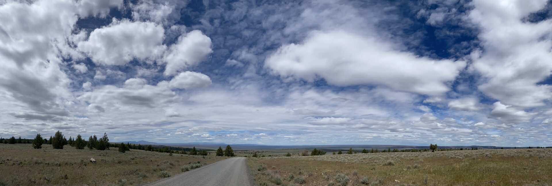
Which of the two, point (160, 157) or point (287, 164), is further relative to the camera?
point (160, 157)

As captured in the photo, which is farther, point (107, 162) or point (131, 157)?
point (131, 157)

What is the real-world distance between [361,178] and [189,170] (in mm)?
20086

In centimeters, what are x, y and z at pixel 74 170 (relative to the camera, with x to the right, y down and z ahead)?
(-1786, 691, 2081)

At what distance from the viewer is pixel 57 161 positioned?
26203 millimetres

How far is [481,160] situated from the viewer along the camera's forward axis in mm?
22219

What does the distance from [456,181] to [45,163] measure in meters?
35.2

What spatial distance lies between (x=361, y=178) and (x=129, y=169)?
2287 centimetres

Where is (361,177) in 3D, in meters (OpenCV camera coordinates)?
(6.21, 6.18, 17.09)

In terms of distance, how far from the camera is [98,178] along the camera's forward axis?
1811 centimetres

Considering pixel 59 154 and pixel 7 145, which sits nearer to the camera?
pixel 59 154

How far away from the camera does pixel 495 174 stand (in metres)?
13.7

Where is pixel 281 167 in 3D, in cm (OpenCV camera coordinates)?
(85, 1072, 3394)

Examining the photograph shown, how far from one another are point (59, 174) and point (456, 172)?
29.0m

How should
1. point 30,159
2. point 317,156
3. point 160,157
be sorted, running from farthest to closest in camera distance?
point 317,156 → point 160,157 → point 30,159

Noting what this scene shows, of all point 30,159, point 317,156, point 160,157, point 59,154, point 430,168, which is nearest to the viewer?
point 430,168

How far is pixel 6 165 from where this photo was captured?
21.4m

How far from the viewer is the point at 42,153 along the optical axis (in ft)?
127

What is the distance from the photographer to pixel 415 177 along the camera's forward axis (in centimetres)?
1545

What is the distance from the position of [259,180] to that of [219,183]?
11.0 feet

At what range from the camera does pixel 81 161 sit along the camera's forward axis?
28422 millimetres

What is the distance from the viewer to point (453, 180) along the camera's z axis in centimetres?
1303

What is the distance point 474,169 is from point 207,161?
45608 millimetres
